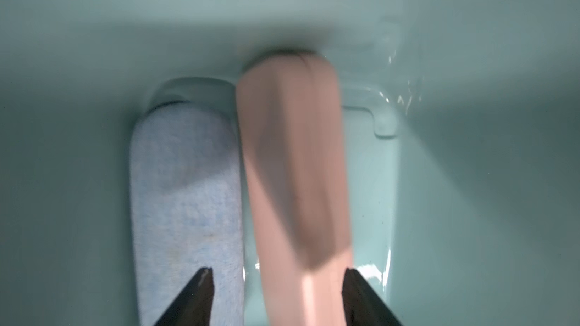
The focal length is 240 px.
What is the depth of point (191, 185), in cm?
12.8
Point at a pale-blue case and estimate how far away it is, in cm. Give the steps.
Position in the image: (185, 207)
Opposite edges: (132, 232), (242, 227)
Size in the image = sqrt((242 - 132)**2 + (232 - 227)**2) = 110 px
Real size ~ 5.9 cm
Depth = focal length * real size / size in the image = 240 * 5.9 / 110 = 12.9 cm
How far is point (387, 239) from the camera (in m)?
0.189
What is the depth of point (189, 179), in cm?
12.7
